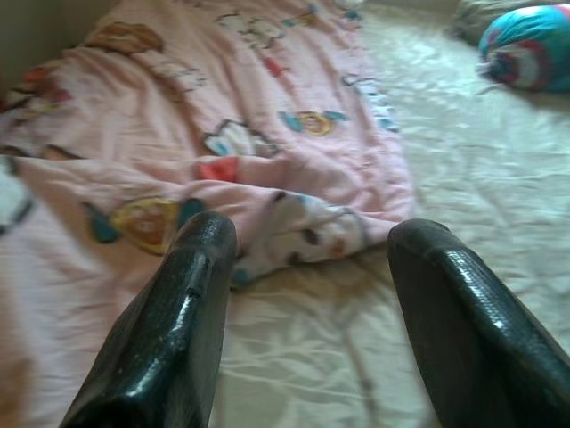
Give the depth of the point at (343, 360) relative to the camera. 14.3 inches
Give the depth of the point at (367, 409) relative to the camera. 13.1 inches
Give the depth of the point at (189, 307) relative to the camera. 2.4 inches
Give the depth of the point at (262, 167) relative to the camera. 17.1 inches
Give the depth of the point at (256, 273) relative to the camera. 15.7 inches
Give the depth of the point at (184, 20) relative to the camera. 33.2 inches
